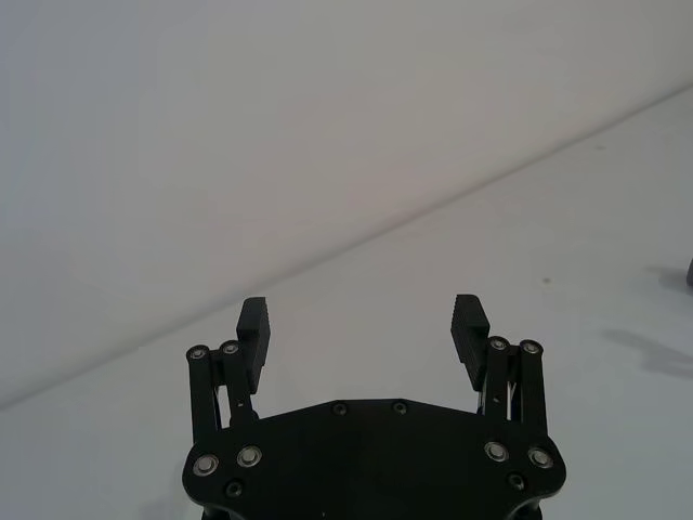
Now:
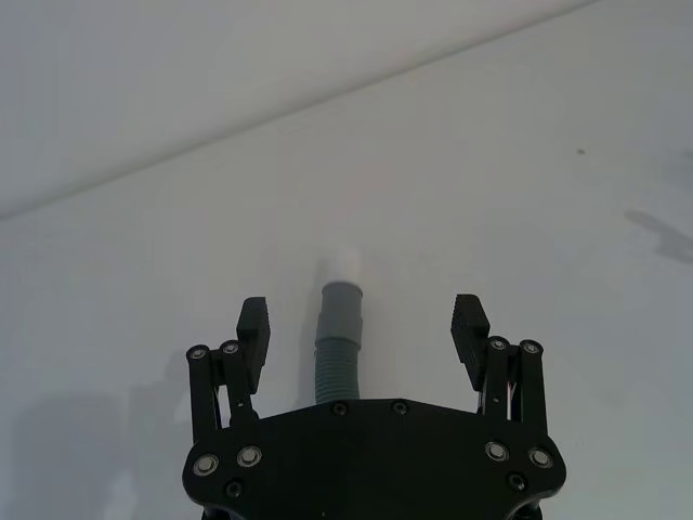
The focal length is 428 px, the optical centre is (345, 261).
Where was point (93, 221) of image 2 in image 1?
[85, 399]
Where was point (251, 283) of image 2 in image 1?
hidden
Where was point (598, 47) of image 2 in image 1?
[542, 193]
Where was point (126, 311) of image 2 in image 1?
[99, 489]
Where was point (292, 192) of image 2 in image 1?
[272, 351]
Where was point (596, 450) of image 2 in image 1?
out of view
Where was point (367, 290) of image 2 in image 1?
hidden
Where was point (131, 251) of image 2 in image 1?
[115, 425]
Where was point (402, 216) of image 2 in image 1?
[375, 362]
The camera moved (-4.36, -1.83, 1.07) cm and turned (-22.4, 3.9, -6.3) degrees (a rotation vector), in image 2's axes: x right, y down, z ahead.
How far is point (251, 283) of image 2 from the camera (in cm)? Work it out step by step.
Match in image 1: hidden, so can't triangulate
Estimated depth ≈ 30.1 cm
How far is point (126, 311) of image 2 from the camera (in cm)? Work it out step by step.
Match in image 1: (99, 489)
Lens distortion: small
Corrected for the turn = (99, 489) rotated by (22.4, -3.9, 6.3) degrees = (74, 282)
Shift in x = 74 - 126 = -52 px
Pixels from centre = 74 - 345 = -271 px
Depth = (focal length * move right - pixels from centre * move ahead) / shift = (428 * (-4.36) - (-271) * 1.07) / (-52) = (-1866.08 - (-289.97)) / (-52) = -1576.11 / (-52) = 30.3 cm
